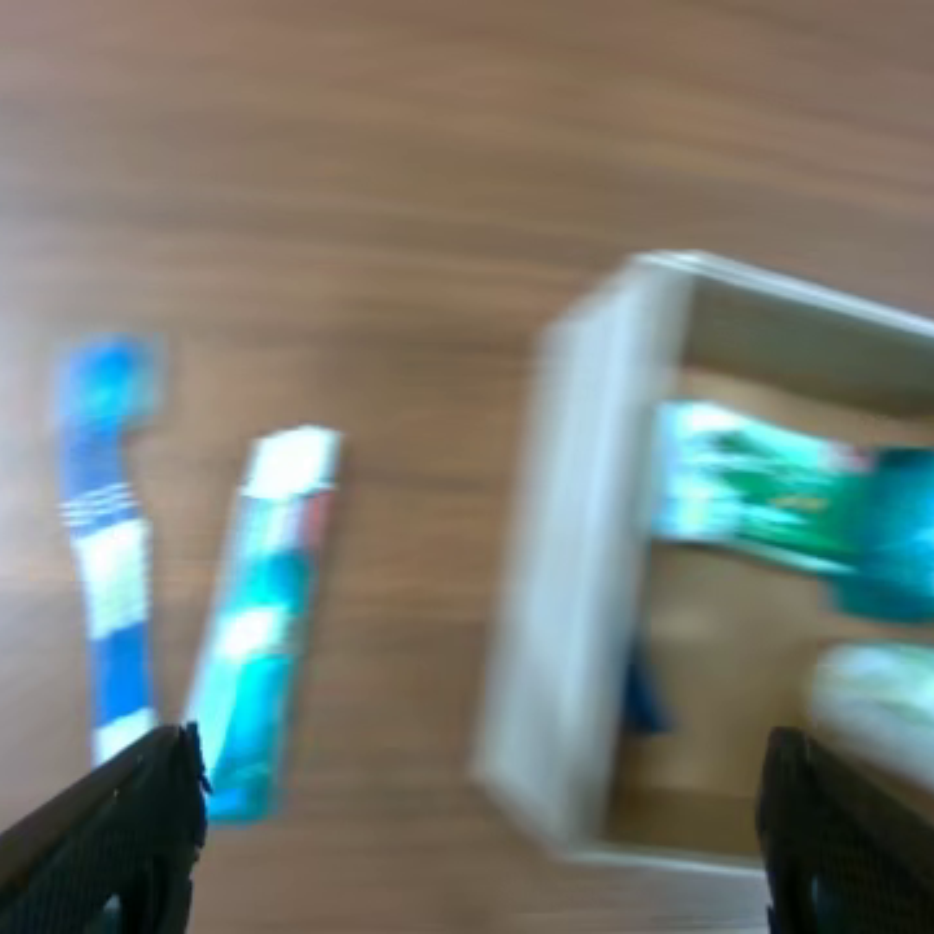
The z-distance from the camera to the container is 27.6 cm.
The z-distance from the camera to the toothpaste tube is 31.6 cm.
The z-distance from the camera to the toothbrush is 31.4 cm.
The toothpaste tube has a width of 3.6 cm.
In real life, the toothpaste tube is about 15.2 cm long.
